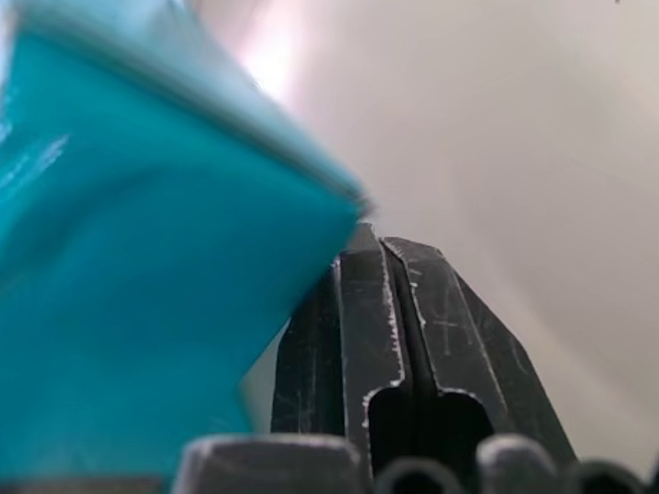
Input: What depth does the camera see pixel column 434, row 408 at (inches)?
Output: roughly 2.4 in
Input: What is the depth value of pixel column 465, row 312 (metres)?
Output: roughly 0.070 m
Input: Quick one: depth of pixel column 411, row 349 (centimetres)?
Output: roughly 6.6 cm
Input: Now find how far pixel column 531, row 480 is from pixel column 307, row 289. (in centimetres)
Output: roughly 3.3 cm
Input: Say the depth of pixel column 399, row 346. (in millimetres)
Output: roughly 64 mm
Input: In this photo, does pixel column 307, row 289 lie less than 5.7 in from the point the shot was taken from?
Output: yes
